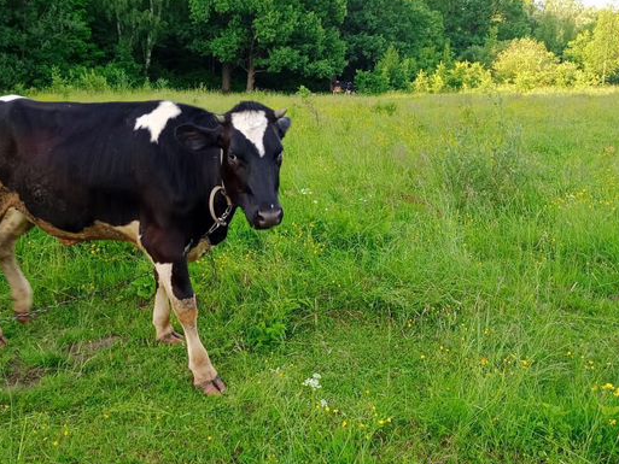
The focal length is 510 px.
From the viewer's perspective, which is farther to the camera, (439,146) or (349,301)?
(439,146)

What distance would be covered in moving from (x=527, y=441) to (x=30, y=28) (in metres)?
33.5

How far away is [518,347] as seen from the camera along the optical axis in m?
3.40

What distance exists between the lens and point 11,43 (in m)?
28.0

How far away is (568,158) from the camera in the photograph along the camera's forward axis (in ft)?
27.9

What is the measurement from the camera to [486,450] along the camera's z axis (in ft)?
8.92

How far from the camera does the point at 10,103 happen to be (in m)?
3.78

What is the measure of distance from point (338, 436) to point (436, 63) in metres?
46.1

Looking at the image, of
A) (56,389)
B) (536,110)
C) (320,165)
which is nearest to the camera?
(56,389)

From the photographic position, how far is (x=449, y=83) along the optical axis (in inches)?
1398

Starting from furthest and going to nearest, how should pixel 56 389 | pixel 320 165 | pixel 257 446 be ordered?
1. pixel 320 165
2. pixel 56 389
3. pixel 257 446

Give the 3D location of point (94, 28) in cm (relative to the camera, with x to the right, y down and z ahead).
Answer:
(-1473, -1398, 3369)

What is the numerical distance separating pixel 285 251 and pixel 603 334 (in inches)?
103

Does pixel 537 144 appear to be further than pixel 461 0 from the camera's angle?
No

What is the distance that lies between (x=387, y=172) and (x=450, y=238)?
244cm

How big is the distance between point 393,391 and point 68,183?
8.65 ft

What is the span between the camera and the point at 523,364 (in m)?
3.26

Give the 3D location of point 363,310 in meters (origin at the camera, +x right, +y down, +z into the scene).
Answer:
(0.43, 0.63, 4.16)

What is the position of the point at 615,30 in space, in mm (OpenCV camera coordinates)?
(30552, -20212, 52770)

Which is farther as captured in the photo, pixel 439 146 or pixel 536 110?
pixel 536 110

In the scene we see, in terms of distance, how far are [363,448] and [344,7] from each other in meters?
39.4

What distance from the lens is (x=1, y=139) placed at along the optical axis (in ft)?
12.0

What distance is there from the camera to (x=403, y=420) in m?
2.97
